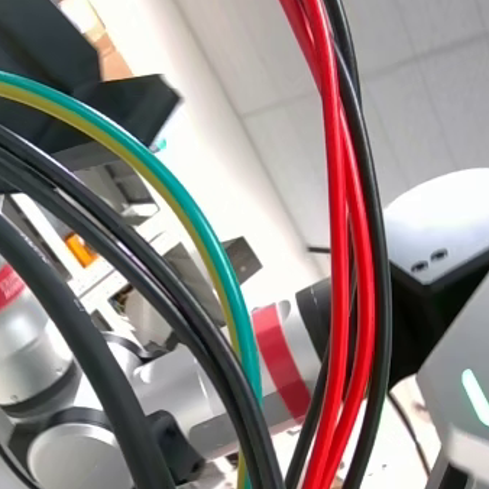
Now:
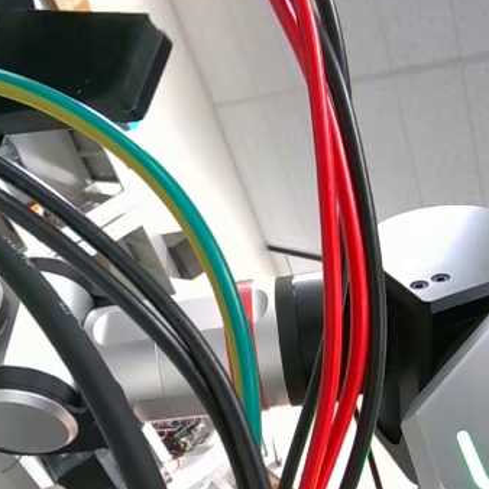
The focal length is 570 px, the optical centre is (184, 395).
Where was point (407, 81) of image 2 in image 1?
[432, 65]
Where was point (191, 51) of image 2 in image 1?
[213, 68]
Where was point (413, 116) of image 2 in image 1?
[442, 99]
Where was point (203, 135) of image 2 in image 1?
[232, 147]
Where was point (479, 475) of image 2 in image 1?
[483, 408]
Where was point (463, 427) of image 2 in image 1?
[467, 366]
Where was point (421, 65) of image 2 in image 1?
[446, 47]
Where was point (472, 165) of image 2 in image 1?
out of view
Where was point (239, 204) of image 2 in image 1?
[275, 210]
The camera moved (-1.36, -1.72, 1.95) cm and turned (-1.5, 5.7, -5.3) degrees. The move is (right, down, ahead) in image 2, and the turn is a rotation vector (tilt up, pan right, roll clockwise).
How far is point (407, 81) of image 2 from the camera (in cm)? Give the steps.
In image 1: (432, 65)
Lens distortion: too large to triangulate
Depth by eye ≈ 194.6 cm
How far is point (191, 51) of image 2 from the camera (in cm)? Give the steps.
In image 1: (213, 68)
Lens distortion: too large to triangulate
Depth by eye ≈ 269.3 cm
